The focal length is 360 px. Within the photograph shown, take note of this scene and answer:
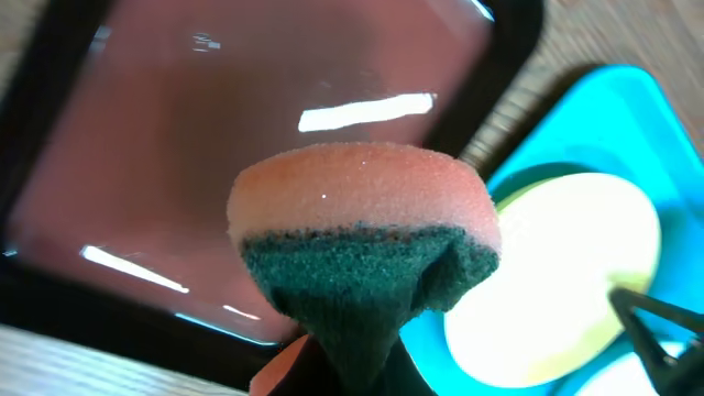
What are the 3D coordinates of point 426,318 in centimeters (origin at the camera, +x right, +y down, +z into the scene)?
(5.6, 9.2, 27.4)

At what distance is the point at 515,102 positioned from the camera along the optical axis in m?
0.237

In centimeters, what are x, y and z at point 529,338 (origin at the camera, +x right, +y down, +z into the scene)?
(15.1, 11.9, 30.5)

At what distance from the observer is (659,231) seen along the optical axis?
0.310 meters

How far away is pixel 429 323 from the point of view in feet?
0.908

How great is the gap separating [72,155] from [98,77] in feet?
0.139

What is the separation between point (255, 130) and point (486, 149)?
0.500 feet

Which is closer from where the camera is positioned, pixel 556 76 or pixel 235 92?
pixel 235 92

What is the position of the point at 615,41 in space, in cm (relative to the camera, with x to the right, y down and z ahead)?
(17.8, -10.8, 24.1)

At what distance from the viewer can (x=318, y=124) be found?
0.207 m

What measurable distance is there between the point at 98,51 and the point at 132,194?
0.072 m

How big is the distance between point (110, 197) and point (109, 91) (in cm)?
5.6

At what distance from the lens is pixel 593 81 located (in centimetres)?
23.8

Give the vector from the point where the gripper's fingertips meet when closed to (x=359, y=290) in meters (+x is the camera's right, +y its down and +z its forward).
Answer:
(0.002, -0.017, -0.031)

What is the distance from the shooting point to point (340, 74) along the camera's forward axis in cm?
20.0

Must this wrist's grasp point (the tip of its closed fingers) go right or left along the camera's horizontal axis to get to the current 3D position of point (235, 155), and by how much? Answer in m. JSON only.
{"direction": "left", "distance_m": 0.065}

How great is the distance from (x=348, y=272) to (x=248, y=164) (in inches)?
6.13

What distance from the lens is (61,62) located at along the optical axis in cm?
15.7

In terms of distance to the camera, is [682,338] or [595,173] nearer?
[595,173]

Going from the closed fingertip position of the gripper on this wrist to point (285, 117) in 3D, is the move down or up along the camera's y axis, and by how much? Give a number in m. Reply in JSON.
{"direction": "up", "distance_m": 0.080}

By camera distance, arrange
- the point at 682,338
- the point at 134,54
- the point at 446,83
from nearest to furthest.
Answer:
the point at 134,54
the point at 446,83
the point at 682,338

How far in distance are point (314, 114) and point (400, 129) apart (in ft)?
0.177

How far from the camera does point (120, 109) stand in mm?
179

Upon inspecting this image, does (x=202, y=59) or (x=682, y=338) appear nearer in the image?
(x=202, y=59)

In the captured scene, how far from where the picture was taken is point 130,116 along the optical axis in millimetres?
181

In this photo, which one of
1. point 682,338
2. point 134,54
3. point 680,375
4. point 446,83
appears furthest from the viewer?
point 682,338

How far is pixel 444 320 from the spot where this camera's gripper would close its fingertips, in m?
0.201
